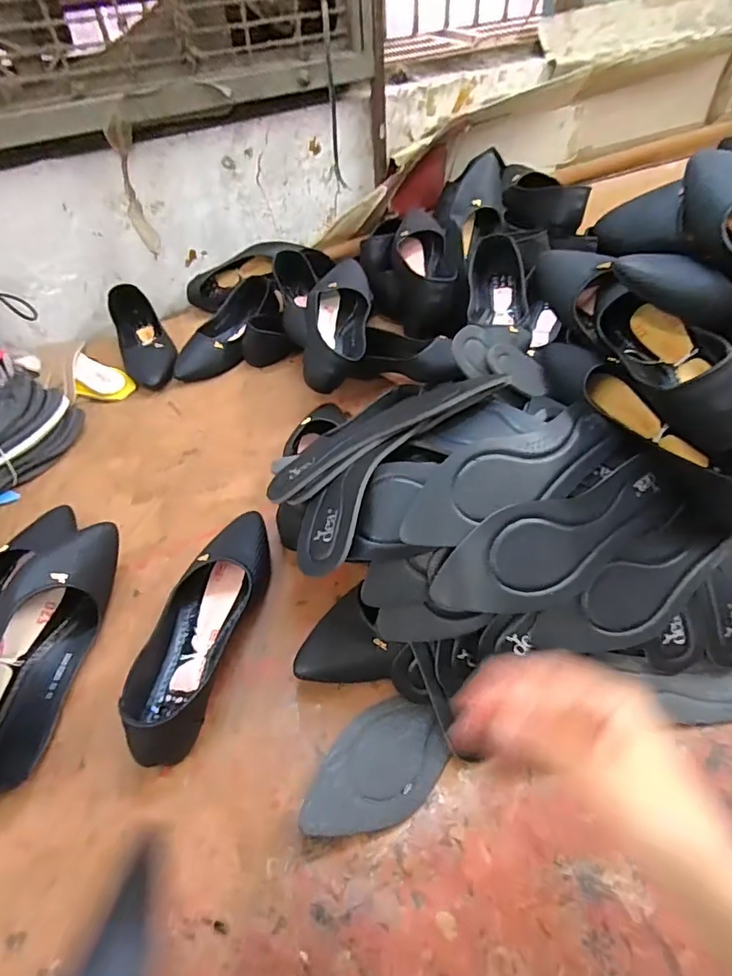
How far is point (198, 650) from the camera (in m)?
0.471
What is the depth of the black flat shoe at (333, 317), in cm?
75.1
